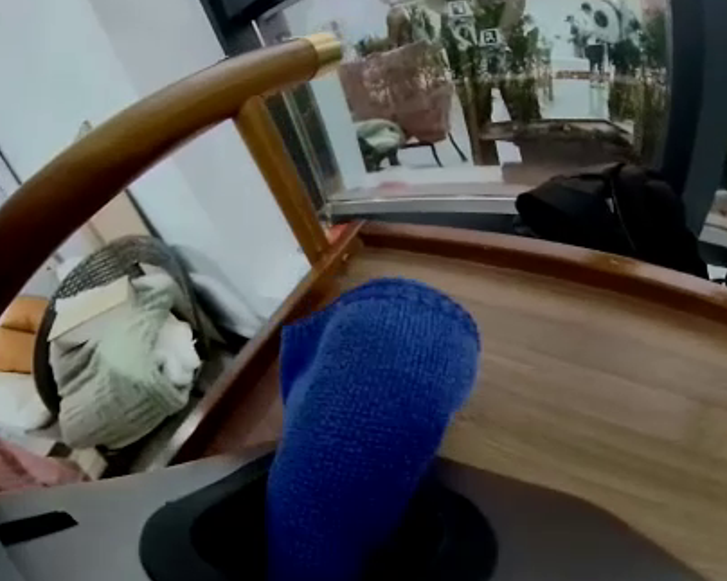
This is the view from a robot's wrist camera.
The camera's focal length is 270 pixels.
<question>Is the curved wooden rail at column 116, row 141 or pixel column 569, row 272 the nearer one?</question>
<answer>The curved wooden rail at column 116, row 141</answer>
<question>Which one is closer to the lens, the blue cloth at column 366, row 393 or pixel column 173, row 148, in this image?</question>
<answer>The blue cloth at column 366, row 393</answer>
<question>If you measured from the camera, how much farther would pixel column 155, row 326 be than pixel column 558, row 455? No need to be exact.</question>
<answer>40cm</answer>
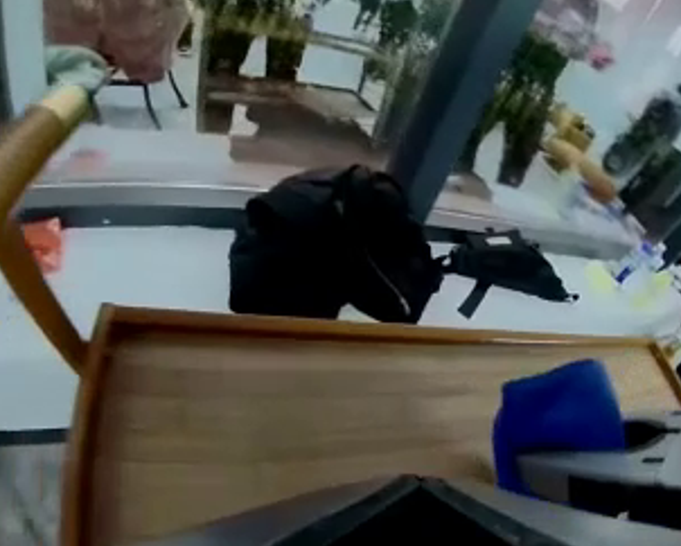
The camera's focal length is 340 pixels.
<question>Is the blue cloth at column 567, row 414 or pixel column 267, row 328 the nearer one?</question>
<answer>The blue cloth at column 567, row 414</answer>
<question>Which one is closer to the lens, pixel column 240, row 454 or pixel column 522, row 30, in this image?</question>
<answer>Pixel column 240, row 454</answer>
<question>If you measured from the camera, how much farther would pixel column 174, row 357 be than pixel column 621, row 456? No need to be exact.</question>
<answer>10cm</answer>
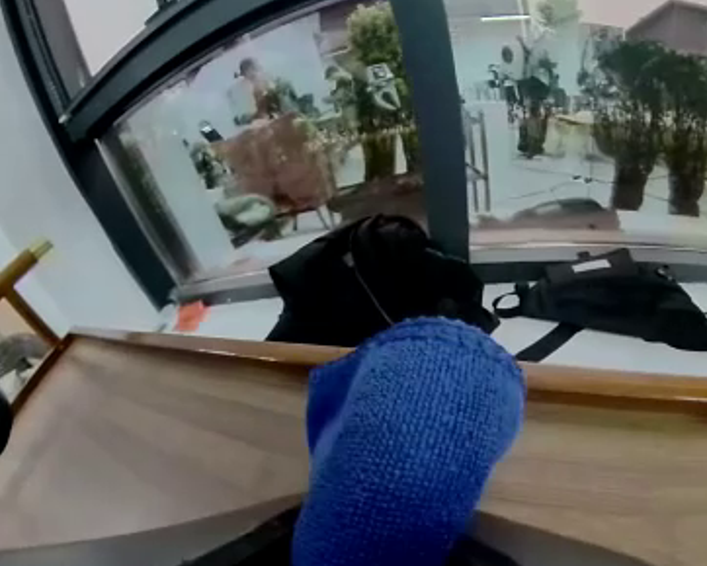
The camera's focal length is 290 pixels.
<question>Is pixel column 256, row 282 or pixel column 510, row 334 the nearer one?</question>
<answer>Pixel column 510, row 334</answer>
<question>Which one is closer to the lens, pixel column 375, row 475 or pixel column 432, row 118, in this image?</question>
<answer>Pixel column 375, row 475</answer>
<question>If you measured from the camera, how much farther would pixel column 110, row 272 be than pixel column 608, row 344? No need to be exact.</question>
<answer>34cm</answer>
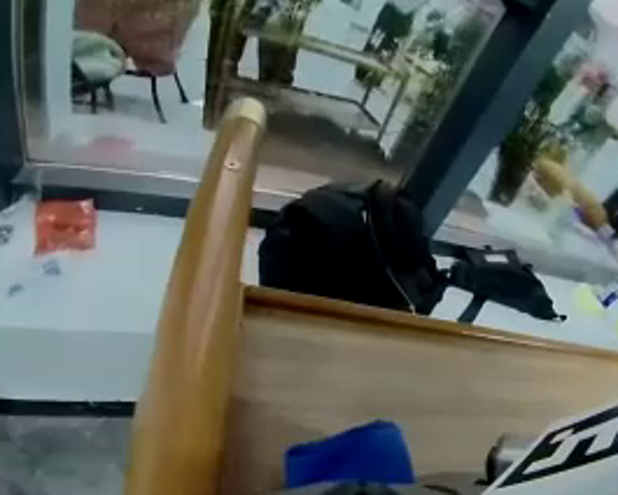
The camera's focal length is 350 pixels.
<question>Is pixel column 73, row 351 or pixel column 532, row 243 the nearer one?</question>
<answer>Pixel column 73, row 351</answer>
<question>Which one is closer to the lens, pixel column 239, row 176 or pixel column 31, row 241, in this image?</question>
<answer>Pixel column 239, row 176</answer>
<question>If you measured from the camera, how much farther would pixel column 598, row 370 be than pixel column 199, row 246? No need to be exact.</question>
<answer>23cm</answer>
